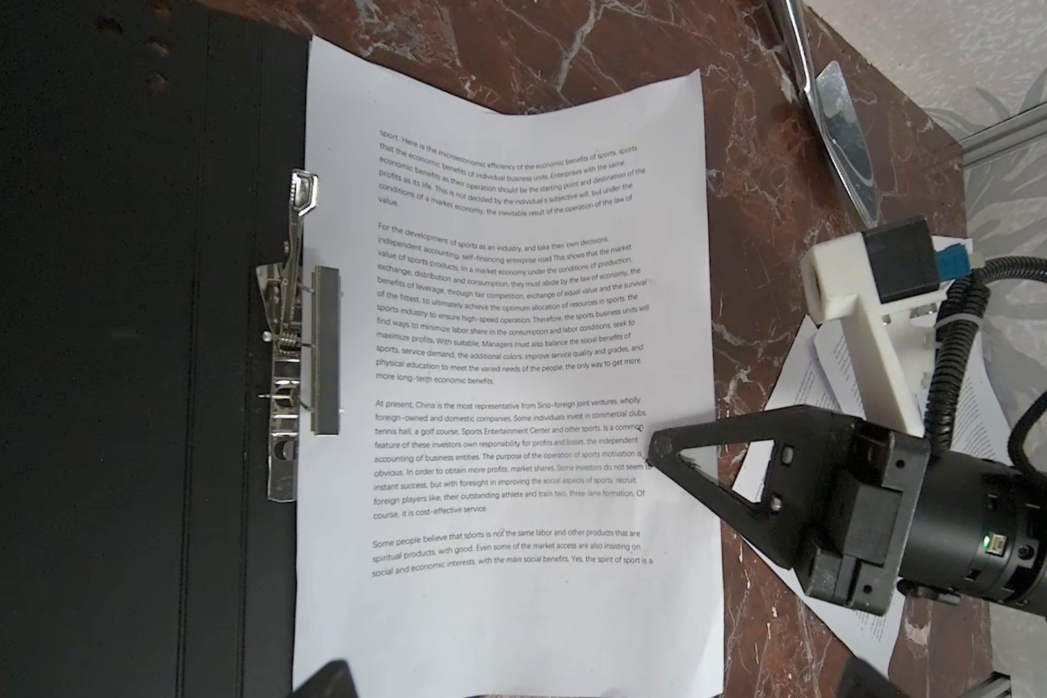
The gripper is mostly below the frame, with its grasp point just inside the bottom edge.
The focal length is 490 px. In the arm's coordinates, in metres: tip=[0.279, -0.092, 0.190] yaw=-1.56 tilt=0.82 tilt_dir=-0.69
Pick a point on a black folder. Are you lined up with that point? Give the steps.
Black folder: at (93, 352)
Spot straight below the gripper: (386, 563)
Error right in the picture ≈ -0.110 m
Error up in the picture ≈ 0.083 m
Picture right, in the arm's axes = (cos(yaw), sin(yaw)) = (cos(-1.56), sin(-1.56)) = (0.011, -1.000)
Picture up, in the arm's axes = (-sin(yaw), cos(yaw)) = (1.000, 0.011)
Move = error right × picture right + error up × picture up = -0.110 × (0.011, -1.000) + 0.083 × (1.000, 0.011) = (0.082, 0.111) m
New position = tip + move = (0.279, -0.092) + (0.082, 0.111) = (0.361, 0.019) m
Length of the move = √(0.082² + 0.111²) = 0.138 m
Lined up (within 0.02 m)? 0.138 ≥ 0.02, so no
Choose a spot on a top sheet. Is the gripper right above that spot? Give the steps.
Top sheet: at (505, 352)
Spot straight below the gripper: (386, 563)
Error right in the picture ≈ 0.058 m
Error up in the picture ≈ 0.104 m
Picture right, in the arm's axes = (cos(yaw), sin(yaw)) = (cos(-1.56), sin(-1.56)) = (0.011, -1.000)
Picture up, in the arm's axes = (-sin(yaw), cos(yaw)) = (1.000, 0.011)
Move = error right × picture right + error up × picture up = 0.058 × (0.011, -1.000) + 0.104 × (1.000, 0.011) = (0.105, -0.057) m
New position = tip + move = (0.279, -0.092) + (0.105, -0.057) = (0.384, -0.149) m
Length of the move = √(0.105² + (-0.057)²) = 0.119 m
Lined up (within 0.02 m)? 0.119 ≥ 0.02, so no
